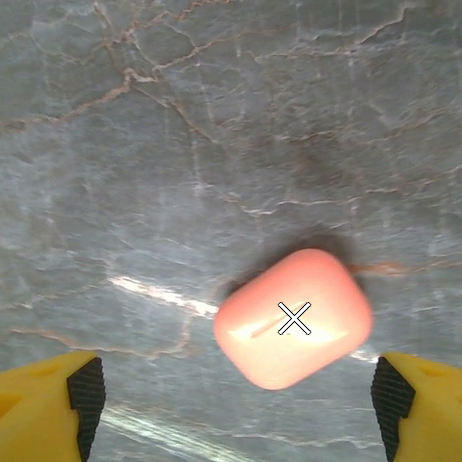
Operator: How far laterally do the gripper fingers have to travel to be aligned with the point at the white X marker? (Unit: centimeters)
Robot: 2.1 cm to the right
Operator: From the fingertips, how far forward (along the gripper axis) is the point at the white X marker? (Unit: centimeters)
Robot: 4.3 cm
